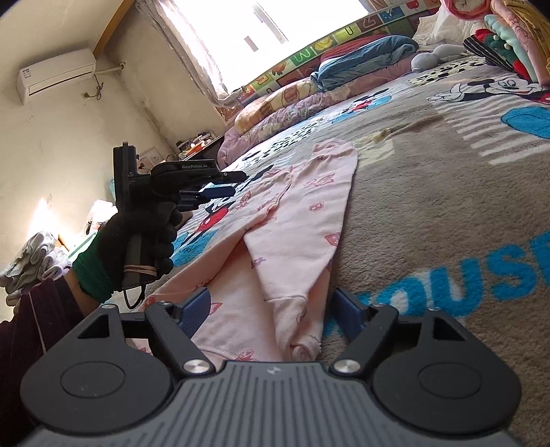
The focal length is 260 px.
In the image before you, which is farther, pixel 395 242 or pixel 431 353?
pixel 395 242

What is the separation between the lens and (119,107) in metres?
1.946

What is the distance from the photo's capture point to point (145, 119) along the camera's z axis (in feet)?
7.125

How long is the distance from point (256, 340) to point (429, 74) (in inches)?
34.68

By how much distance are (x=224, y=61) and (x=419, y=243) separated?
208.7 centimetres

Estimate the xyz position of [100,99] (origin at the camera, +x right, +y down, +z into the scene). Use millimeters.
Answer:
(-1622, -1257, 1779)

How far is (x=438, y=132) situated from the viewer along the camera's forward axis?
230 millimetres

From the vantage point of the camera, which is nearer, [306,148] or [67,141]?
[306,148]

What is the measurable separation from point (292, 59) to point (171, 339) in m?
1.819

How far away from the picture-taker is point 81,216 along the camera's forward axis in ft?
5.005

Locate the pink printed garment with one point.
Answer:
(295, 223)

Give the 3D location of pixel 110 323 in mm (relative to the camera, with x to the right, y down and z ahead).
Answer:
(-53, 30, 68)

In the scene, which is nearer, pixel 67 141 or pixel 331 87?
pixel 331 87

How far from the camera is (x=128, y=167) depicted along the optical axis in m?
0.296

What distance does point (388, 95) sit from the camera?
56.8 centimetres

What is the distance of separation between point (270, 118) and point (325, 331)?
139.2cm

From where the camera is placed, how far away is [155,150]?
220.5 centimetres

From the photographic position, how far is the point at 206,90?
166.0cm
